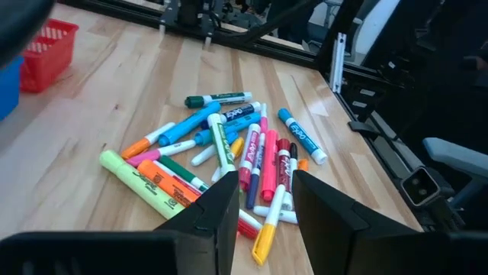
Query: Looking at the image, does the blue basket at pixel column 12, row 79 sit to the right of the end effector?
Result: no
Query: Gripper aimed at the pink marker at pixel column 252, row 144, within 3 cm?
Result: no
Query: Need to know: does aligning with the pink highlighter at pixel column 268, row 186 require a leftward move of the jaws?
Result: no
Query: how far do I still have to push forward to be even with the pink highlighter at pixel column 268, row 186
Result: 15.1 cm
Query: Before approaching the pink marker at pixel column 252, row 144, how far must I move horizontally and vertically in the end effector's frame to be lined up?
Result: left 0.2 cm / down 6.3 cm
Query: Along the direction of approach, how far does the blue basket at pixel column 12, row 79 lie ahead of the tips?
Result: 16.4 cm
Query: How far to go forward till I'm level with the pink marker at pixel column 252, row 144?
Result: 21.0 cm
